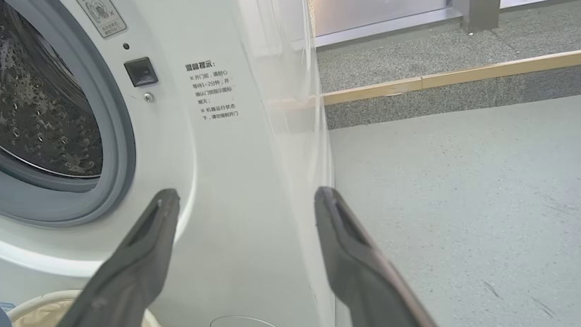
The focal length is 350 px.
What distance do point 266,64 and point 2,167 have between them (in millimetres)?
421

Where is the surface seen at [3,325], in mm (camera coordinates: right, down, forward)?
(-209, 120, 226)

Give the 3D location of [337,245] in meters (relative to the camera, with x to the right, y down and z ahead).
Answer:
(0.011, 0.020, 0.086)

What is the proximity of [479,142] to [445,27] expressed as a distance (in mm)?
460

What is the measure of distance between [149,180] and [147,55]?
0.465 ft

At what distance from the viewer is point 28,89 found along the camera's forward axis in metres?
0.58

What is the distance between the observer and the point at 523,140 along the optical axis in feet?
2.77

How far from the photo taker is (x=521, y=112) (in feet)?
3.03

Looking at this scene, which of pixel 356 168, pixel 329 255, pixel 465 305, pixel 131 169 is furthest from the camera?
pixel 356 168

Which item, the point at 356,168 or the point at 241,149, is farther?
the point at 356,168

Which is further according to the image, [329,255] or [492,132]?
[492,132]

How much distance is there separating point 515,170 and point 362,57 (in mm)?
517

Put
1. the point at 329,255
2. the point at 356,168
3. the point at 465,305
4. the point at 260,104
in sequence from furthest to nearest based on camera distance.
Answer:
the point at 356,168 → the point at 465,305 → the point at 260,104 → the point at 329,255

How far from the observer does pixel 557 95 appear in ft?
3.04

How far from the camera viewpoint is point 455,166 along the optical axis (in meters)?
0.82

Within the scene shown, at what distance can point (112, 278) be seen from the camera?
0.07m

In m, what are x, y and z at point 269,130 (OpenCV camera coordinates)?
(-0.018, -0.026, 0.271)

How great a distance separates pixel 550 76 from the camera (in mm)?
896

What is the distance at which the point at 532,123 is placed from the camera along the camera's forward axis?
88.2 cm

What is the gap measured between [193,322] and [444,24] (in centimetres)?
110.6

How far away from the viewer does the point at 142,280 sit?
7.5 centimetres

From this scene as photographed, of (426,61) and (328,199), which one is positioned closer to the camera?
(328,199)

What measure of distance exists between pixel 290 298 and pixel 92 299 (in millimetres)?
372
